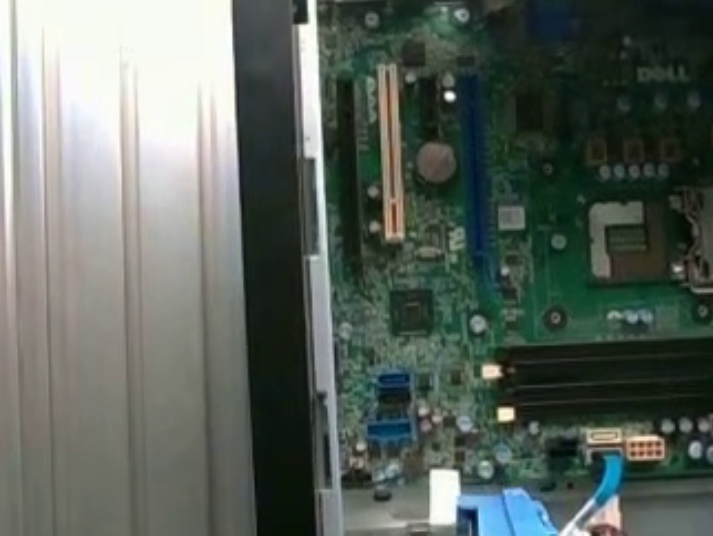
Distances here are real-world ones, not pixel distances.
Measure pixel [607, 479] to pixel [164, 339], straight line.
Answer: 23 centimetres
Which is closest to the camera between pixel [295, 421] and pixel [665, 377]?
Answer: pixel [295, 421]
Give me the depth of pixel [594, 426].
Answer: 42 centimetres
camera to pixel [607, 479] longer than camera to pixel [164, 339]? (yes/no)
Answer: no
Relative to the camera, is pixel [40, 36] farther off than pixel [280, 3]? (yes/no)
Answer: yes
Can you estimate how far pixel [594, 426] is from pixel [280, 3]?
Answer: 25 centimetres
